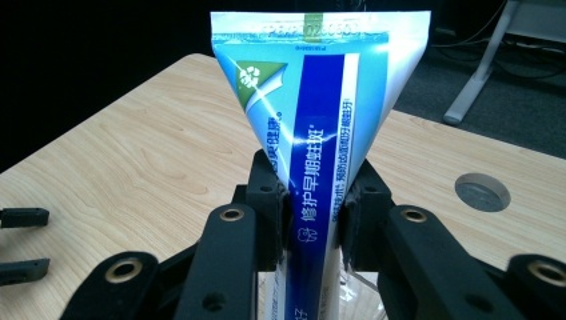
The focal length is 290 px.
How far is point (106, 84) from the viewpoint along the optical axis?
685mm

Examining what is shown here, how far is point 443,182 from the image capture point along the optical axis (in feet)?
1.012

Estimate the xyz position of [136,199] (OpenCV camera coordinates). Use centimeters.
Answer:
(-17.4, 4.7, 34.6)

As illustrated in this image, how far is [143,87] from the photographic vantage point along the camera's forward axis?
0.518 m

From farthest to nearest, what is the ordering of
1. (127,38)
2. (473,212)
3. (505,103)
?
1. (505,103)
2. (127,38)
3. (473,212)

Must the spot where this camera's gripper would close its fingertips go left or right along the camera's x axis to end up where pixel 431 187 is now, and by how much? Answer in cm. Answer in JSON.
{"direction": "right", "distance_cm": 14.9}

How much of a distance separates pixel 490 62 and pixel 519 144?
425 mm

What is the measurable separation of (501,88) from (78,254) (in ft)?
5.516

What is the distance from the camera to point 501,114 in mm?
1243

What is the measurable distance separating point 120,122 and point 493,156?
1.679 feet

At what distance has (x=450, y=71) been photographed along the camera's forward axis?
4.881 feet

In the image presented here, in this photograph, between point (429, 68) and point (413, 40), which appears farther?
point (429, 68)

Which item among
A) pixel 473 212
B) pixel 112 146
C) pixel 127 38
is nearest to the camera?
pixel 473 212

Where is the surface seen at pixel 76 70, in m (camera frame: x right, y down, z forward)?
(-0.444, -0.194, 0.621)

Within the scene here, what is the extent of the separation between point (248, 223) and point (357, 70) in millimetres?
46

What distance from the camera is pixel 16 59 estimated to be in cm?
53.8

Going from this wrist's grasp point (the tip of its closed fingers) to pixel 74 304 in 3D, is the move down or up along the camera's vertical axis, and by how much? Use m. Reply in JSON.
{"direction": "down", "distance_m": 0.017}

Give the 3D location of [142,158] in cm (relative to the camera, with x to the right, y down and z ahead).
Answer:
(-19.0, -0.2, 39.3)

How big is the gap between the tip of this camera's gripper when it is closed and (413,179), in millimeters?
244

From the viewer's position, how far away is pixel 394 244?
64mm

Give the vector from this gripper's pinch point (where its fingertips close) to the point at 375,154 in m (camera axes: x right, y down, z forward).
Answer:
(0.103, -0.013, 0.234)

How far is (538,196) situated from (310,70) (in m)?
0.329

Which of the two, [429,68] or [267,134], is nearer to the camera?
[267,134]

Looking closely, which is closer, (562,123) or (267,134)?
(267,134)

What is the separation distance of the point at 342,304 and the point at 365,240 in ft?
0.650

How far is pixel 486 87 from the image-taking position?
54.06 inches

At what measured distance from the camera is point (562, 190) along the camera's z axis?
11.26 inches
